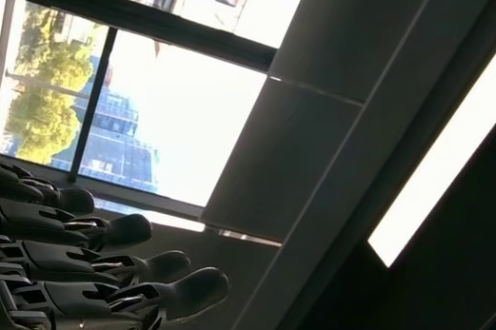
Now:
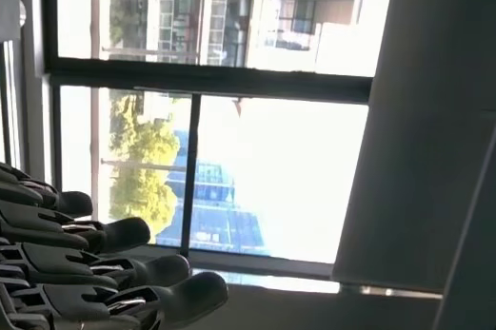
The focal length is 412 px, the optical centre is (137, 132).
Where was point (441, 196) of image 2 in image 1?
[304, 165]
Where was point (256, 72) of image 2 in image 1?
[179, 21]
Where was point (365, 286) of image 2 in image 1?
[226, 230]
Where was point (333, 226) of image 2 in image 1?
[213, 175]
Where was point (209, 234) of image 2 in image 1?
[104, 163]
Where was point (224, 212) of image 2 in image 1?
[122, 145]
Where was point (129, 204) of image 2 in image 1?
[31, 121]
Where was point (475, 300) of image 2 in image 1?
[304, 251]
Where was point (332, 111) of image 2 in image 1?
[238, 73]
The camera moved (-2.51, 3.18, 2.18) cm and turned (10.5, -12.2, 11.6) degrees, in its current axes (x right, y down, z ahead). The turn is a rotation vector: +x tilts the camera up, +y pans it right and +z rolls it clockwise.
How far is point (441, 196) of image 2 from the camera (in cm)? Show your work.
Match in image 1: (304, 165)
Lens distortion: small
Without the rotation = (304, 165) rotated by (-10.5, 12.2, -11.6) degrees = (436, 202)
Parallax in y = 202 - 196 = 6 px, too small to triangulate
Depth ≈ 220.0 cm
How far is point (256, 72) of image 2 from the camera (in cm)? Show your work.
Match in image 1: (179, 21)
Lens distortion: small
Without the rotation = (179, 21) rotated by (-10.5, 12.2, -11.6) degrees = (251, 81)
Parallax in y = 81 - 72 = 9 px, too small to triangulate
Depth ≈ 240.5 cm
